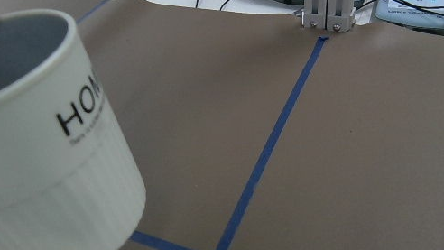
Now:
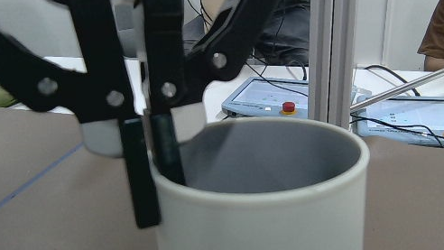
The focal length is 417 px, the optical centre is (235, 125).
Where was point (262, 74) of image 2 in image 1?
out of view
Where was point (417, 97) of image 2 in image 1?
out of view
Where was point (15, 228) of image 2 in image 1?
out of view
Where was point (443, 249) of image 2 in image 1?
[420, 155]
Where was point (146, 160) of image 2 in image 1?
moved
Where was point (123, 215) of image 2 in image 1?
hidden
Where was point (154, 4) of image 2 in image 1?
out of view
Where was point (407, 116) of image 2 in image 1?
out of view
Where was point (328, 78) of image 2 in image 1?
out of view
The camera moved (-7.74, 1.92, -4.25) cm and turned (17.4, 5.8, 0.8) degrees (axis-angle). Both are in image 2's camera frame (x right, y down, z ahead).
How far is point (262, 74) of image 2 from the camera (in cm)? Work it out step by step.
In image 1: out of view, so can't triangulate
Depth ≈ 129.1 cm
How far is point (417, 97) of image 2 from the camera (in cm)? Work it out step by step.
In image 1: out of view, so can't triangulate
Depth ≈ 99.0 cm
